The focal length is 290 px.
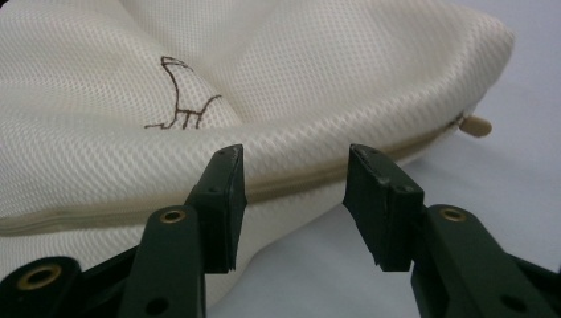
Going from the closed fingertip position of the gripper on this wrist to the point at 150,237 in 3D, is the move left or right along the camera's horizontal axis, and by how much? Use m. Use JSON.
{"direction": "left", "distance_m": 0.037}

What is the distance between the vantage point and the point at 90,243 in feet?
0.465

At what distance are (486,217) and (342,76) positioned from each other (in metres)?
0.121

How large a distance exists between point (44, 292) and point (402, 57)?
17.2 centimetres

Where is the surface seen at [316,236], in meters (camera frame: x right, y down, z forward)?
(0.024, 0.050, 0.184)

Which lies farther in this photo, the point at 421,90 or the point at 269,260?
the point at 269,260

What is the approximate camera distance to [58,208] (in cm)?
14.6

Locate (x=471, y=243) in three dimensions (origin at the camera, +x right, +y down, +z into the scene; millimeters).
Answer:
(41, 18, 62)

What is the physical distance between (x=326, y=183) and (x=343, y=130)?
27 mm

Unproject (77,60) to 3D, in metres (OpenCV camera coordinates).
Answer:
(-0.152, -0.074, 0.214)

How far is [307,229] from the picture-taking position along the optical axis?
18.7 cm

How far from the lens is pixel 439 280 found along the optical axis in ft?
0.204

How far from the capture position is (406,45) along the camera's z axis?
0.157 meters

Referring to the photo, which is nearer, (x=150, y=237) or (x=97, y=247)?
(x=150, y=237)

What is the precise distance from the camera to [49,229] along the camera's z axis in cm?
15.2

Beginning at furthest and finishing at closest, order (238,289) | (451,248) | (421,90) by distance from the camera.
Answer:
(238,289) → (421,90) → (451,248)

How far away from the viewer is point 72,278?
0.179 ft

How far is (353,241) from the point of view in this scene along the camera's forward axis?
17.8 cm

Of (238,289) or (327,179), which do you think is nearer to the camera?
(327,179)

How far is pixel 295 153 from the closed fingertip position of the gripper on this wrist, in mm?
11

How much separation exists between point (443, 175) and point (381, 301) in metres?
0.091

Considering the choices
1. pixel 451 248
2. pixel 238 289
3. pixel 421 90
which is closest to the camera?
pixel 451 248

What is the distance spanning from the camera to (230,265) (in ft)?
0.251

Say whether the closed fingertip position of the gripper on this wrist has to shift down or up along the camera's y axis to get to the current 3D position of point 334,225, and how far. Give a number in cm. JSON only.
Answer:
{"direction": "down", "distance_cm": 3.7}

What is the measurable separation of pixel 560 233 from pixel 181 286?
0.206 metres

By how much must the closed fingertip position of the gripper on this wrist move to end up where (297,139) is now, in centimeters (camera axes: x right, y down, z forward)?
(-0.2, -1.4, 0.5)

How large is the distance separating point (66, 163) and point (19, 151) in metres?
0.034
